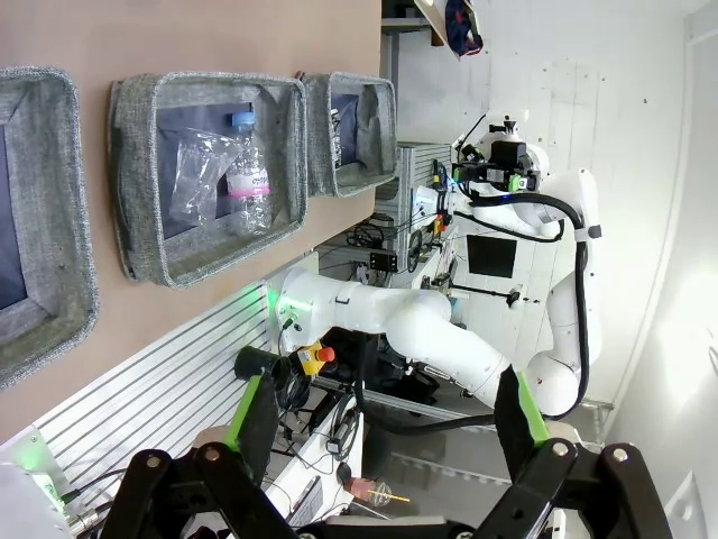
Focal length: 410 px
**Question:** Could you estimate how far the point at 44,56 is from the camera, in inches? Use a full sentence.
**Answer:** The point at 44,56 has a depth from the camera of 9.8 in.

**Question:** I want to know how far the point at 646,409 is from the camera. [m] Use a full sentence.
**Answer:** The z-distance from the camera to the point at 646,409 is 2.599 m.

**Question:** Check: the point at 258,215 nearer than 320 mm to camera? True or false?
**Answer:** False.

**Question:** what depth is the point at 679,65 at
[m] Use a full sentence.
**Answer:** The z-distance from the camera to the point at 679,65 is 2.340 m.

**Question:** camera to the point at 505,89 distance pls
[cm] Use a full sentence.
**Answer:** The z-distance from the camera to the point at 505,89 is 306.7 cm.

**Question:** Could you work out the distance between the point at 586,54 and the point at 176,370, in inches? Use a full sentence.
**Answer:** As the crow flies, the point at 586,54 to the point at 176,370 is 141.5 in.

